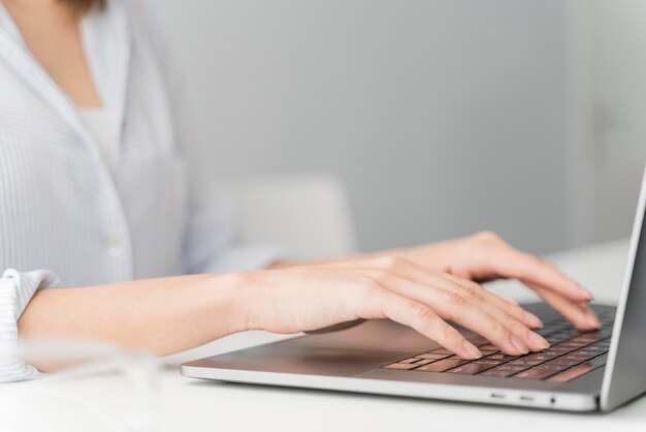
Operator: Quick one: depth of the laptop keyboard?
Robot: Estimated at 73.2 cm.
Operator: whether the keyboard key at column 579, row 370 is farther from the viewer than the spot at pixel column 0, row 130
Yes or no?
Robot: no
Operator: Which is nearer to us in this shot, the spot at pixel column 499, row 257 or the spot at pixel column 9, row 310?
Robot: The spot at pixel column 9, row 310, it seems.
Operator: Estimate depth: the spot at pixel column 13, row 291.
Robot: I'd estimate 81.2 cm.
